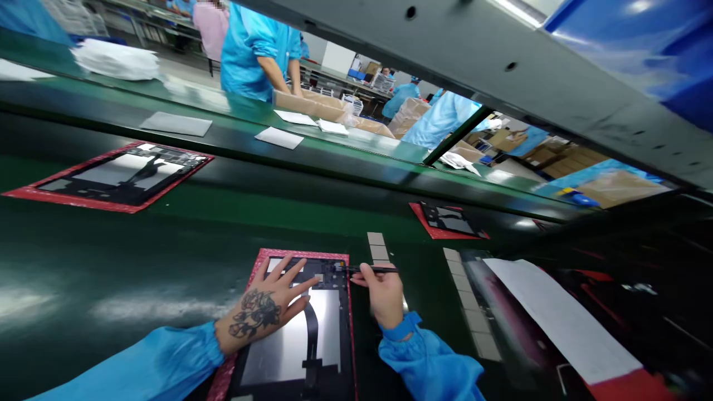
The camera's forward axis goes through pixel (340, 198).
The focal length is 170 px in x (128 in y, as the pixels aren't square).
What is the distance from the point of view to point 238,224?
41.9 cm

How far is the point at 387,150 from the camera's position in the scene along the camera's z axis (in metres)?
1.47

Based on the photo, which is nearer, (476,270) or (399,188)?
(476,270)

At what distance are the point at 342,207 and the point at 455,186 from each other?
3.731ft

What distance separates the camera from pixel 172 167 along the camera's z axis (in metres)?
0.48

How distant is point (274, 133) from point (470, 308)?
1002mm

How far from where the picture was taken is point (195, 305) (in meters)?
0.27

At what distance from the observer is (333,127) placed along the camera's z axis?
3.388 ft

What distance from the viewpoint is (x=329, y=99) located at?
1399 millimetres

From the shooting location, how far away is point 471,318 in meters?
0.40

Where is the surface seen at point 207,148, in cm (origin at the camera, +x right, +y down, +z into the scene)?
(-43.7, -21.9, 57.0)

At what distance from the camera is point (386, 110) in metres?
4.19

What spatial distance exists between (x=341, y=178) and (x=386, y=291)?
18.83 inches

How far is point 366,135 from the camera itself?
1.21 metres

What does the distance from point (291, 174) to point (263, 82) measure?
1172 mm

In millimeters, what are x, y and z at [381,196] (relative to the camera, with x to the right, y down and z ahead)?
(155, -14, 640)

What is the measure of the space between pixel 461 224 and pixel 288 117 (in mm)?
1115

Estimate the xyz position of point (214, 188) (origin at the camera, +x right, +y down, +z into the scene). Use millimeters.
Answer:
(-327, -35, 454)

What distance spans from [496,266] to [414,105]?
365.2cm
